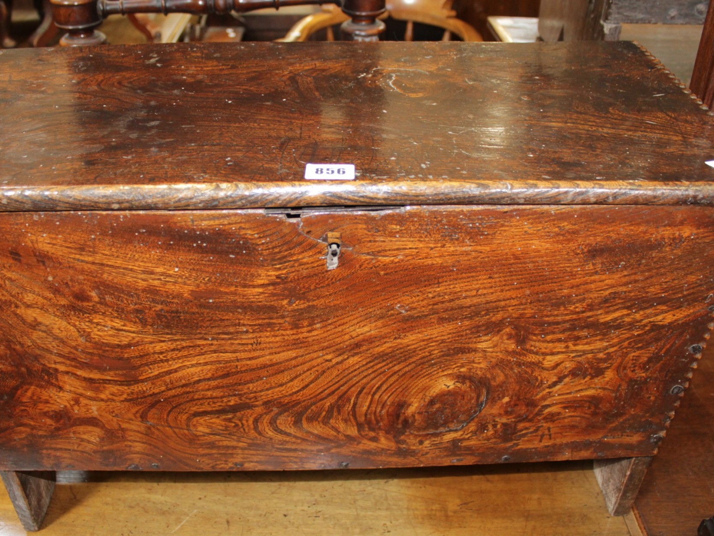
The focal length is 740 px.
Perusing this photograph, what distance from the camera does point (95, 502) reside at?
4.29 ft

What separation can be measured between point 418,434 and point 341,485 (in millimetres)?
280

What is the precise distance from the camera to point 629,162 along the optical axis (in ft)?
3.25

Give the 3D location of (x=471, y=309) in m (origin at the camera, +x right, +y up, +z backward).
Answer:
(0.16, -0.06, -1.03)

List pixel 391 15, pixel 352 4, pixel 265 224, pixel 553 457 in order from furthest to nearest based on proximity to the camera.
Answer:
1. pixel 391 15
2. pixel 352 4
3. pixel 553 457
4. pixel 265 224

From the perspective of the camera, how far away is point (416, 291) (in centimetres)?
101

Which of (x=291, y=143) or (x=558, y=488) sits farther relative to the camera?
(x=558, y=488)

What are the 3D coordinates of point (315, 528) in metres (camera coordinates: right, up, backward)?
(-0.07, -0.45, -1.28)

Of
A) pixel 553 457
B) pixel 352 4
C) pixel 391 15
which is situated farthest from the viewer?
pixel 391 15

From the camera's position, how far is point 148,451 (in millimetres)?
1151

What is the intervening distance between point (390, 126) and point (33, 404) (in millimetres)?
665

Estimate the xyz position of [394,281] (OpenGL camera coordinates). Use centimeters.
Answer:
(5, -2, -100)

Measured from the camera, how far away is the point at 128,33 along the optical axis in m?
2.70

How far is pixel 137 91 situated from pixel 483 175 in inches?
22.8

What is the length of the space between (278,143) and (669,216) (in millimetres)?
523

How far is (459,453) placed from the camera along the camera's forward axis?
1184mm

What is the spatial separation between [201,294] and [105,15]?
87cm

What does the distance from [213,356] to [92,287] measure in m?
0.20

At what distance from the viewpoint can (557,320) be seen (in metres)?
1.05

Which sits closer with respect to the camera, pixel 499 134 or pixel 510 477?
pixel 499 134

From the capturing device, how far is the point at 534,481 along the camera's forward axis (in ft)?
4.52

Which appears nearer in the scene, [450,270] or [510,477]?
[450,270]

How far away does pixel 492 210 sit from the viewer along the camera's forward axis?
3.10 ft
